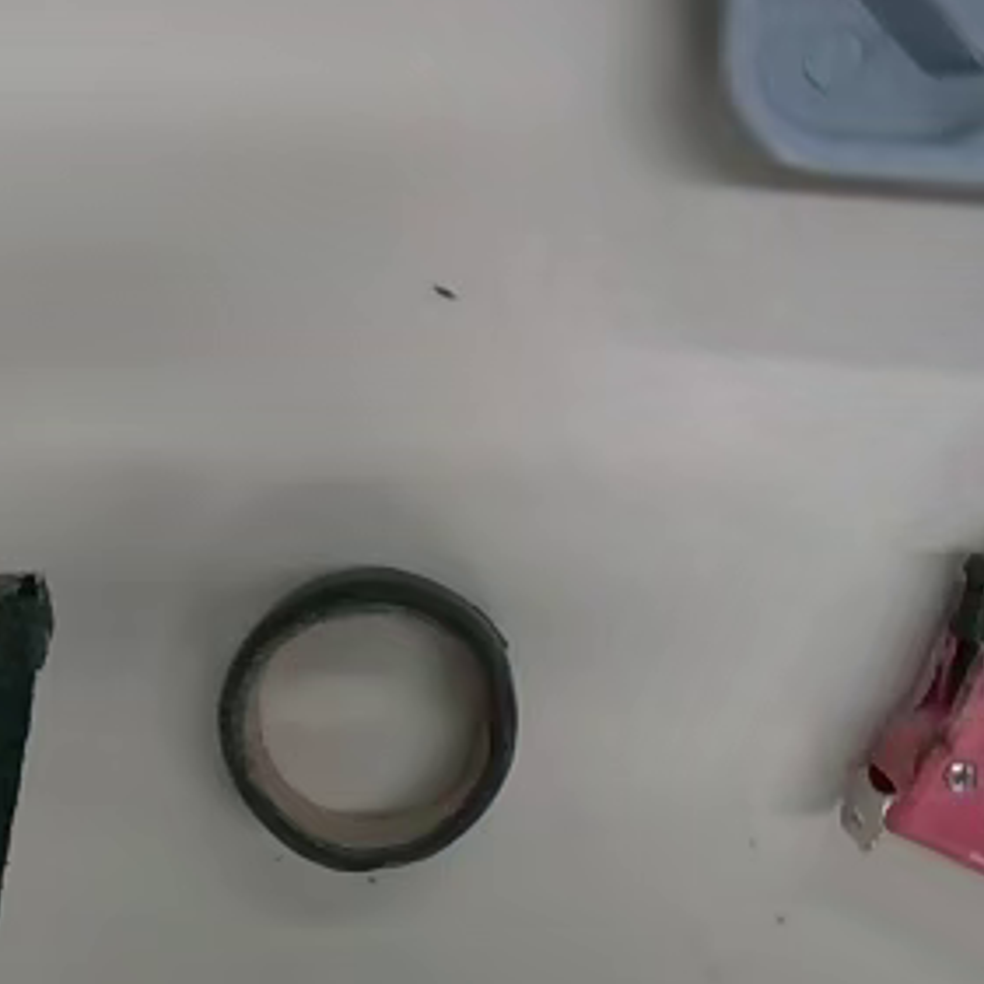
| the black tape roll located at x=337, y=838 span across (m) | 0.040 |
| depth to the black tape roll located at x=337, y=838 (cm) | 18.4 |
